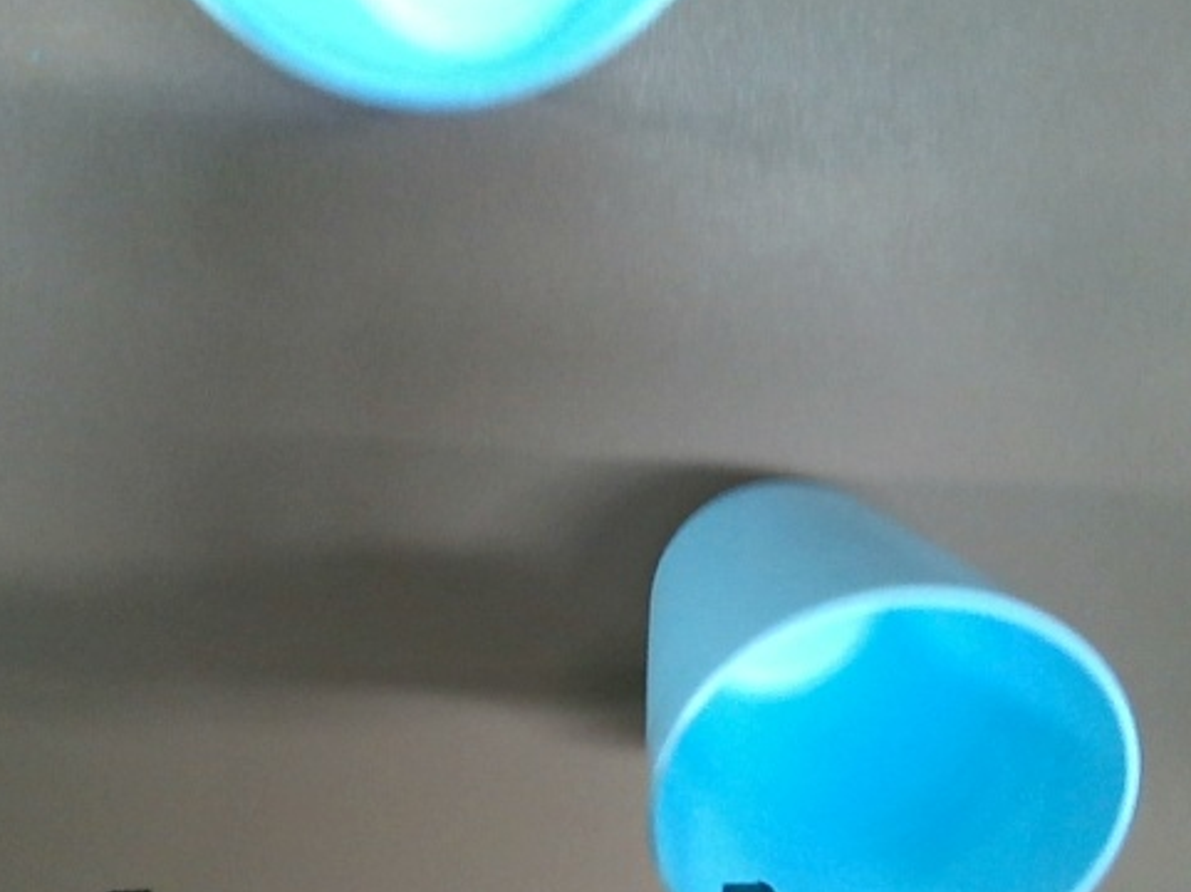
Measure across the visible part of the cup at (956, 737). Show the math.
Real size ≈ 8.4 cm
Edge pixels: (649, 737), (1135, 737)
Size in the image = 1135 - 649 = 486 px
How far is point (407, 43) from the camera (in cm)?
17.9
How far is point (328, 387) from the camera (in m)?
0.213
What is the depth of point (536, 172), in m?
0.195
